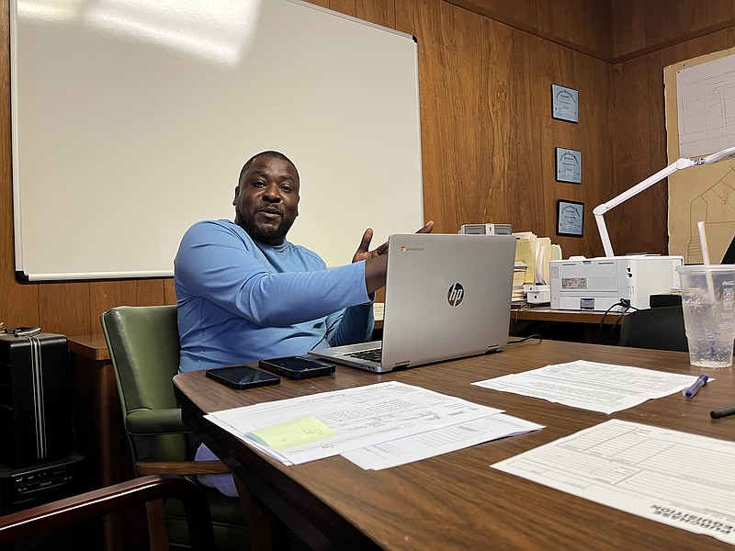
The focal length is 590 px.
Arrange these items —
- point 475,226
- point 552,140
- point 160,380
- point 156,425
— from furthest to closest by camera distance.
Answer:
point 552,140
point 475,226
point 160,380
point 156,425

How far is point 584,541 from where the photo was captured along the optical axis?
427mm

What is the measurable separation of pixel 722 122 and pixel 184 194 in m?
3.28

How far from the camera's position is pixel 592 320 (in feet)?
8.02

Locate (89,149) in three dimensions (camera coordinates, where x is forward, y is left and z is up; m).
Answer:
(2.09, 0.99, 0.45)

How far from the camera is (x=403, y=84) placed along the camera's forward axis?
122 inches

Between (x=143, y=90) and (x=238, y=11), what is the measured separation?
581 mm

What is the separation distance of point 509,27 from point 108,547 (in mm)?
3493

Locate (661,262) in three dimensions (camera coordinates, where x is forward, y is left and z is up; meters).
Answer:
(2.55, -1.28, 0.06)

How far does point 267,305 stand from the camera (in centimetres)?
124

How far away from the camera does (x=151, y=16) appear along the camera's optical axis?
7.43 feet

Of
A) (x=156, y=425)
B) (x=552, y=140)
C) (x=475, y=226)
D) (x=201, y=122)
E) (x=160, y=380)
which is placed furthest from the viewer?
(x=552, y=140)

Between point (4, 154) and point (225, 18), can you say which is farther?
point (225, 18)

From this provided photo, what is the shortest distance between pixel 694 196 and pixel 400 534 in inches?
158

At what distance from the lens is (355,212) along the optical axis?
2859mm

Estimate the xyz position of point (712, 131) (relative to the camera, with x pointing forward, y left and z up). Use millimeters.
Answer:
(3691, -2173, 906)

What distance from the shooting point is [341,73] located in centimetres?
285

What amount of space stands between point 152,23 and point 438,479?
2.26 metres

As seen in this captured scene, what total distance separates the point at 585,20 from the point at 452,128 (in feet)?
5.39

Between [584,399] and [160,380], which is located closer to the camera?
[584,399]

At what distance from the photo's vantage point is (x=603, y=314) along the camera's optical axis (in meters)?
2.47

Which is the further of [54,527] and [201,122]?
[201,122]

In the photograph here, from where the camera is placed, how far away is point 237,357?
143 cm
